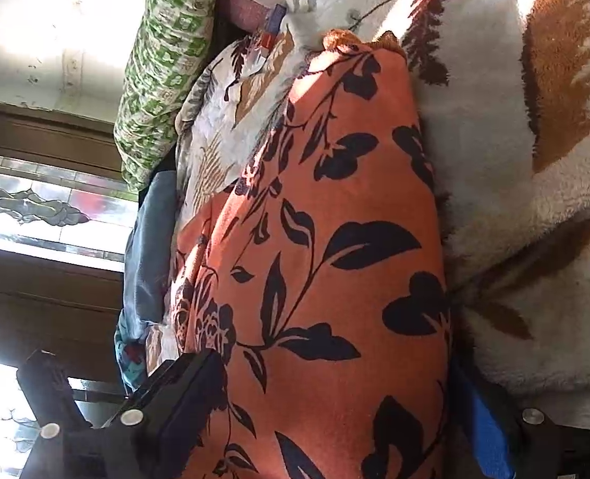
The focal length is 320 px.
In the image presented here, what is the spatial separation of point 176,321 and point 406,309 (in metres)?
0.202

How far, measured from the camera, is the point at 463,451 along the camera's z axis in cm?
8.7

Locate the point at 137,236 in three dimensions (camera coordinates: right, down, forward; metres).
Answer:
(-0.355, -0.011, 0.659)

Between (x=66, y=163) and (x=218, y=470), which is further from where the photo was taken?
(x=66, y=163)

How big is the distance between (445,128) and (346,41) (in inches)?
2.81

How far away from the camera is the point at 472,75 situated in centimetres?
12.8

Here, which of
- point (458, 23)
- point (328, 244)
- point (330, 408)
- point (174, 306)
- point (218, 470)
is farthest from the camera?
point (174, 306)

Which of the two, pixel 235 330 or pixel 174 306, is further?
pixel 174 306

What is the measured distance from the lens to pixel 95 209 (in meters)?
1.081

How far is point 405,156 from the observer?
11.4cm

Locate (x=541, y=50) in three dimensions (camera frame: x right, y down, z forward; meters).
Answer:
(0.110, -0.092, 0.096)

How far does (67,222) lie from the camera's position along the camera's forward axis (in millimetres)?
1004

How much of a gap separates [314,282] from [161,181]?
613 mm

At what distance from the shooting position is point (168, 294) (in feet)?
1.756

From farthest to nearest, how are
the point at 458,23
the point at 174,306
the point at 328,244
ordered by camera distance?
the point at 174,306, the point at 458,23, the point at 328,244

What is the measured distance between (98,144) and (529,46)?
139.6 cm

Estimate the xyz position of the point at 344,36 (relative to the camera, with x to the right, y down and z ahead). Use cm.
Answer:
(2.4, -11.4, 15.2)

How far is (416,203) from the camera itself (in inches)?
4.30

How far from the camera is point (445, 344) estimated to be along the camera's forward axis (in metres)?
0.094

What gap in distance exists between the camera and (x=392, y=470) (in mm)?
78

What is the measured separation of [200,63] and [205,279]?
47.6 centimetres

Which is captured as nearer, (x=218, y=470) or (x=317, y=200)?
(x=317, y=200)

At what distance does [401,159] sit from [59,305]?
123.5 cm
